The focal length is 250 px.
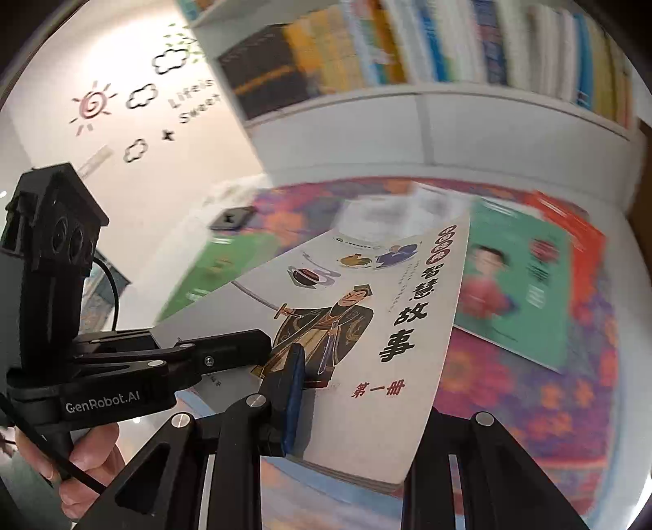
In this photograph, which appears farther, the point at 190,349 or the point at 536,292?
the point at 536,292

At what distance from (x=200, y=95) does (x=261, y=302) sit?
2.024 meters

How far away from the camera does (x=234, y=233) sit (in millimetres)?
509

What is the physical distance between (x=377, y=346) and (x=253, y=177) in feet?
2.607

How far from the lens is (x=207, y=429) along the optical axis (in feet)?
0.211

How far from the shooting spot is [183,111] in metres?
1.229

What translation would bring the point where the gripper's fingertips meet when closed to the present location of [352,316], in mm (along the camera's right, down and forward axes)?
(12, -21, 6)

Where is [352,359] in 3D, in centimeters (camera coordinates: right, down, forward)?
(1.0, 3.1, 10.6)

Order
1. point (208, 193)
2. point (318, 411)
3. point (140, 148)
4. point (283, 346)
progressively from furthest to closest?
point (140, 148) > point (208, 193) > point (283, 346) > point (318, 411)

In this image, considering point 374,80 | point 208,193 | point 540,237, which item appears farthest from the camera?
point 208,193

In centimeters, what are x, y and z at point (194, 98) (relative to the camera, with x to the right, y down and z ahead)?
(-97.6, -138.8, 124.6)

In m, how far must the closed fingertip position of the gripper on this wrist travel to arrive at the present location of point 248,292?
0.085

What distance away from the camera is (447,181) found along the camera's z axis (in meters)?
0.414

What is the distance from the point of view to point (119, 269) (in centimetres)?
119.7

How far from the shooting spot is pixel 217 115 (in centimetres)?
146.2

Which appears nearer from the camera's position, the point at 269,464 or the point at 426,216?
the point at 269,464

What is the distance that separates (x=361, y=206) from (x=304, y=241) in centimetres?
11.6

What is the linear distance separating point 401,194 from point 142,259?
1630 millimetres

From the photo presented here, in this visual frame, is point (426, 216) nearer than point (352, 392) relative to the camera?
No

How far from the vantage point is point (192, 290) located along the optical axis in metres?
0.408

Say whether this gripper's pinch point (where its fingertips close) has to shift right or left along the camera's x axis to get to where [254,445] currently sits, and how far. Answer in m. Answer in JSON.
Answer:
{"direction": "left", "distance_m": 0.022}

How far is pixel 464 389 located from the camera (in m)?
0.206

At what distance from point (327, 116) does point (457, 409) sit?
0.601m

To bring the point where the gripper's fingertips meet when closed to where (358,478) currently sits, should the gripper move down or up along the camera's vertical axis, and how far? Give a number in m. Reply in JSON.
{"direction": "down", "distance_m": 0.019}

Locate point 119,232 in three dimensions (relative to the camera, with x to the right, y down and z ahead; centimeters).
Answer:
(-129.8, -34.4, 113.2)

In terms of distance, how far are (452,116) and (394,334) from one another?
490mm

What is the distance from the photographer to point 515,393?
0.593 feet
